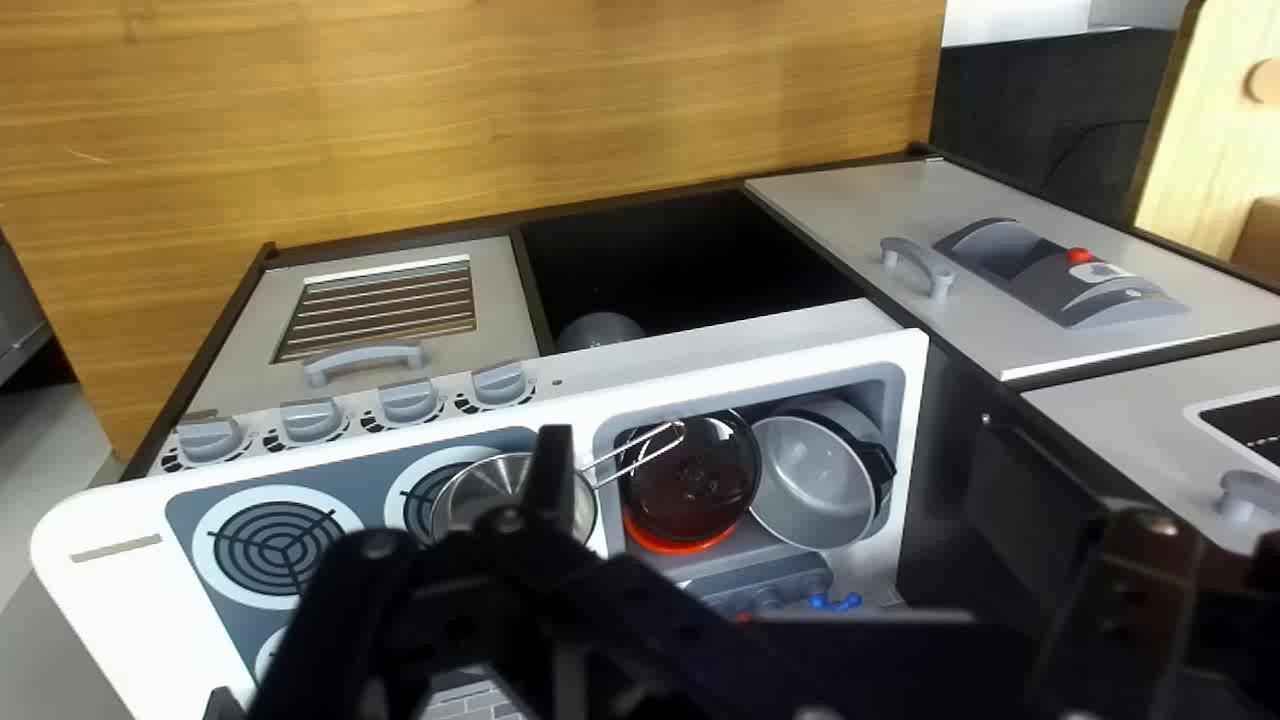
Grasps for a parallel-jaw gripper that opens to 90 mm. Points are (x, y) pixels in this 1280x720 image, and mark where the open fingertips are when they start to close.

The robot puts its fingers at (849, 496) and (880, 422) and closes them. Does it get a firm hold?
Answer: Yes

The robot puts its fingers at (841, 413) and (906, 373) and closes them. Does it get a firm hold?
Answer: No

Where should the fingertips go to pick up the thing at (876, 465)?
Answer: [[838, 466], [886, 431]]

